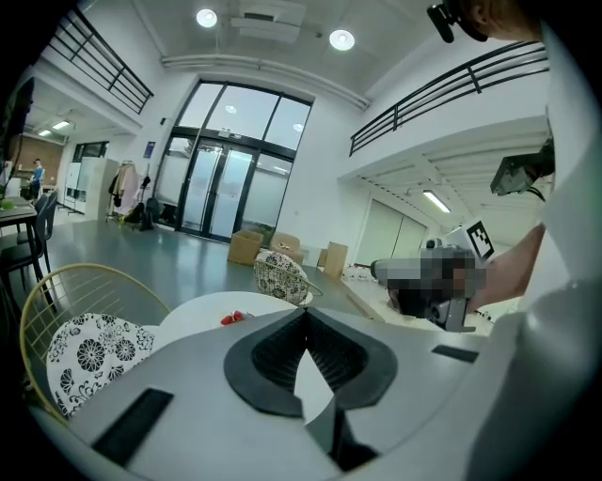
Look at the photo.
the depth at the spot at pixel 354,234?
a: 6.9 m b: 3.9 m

b

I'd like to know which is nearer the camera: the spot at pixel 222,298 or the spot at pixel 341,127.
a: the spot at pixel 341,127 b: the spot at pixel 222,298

b

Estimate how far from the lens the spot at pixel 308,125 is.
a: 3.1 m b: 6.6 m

a

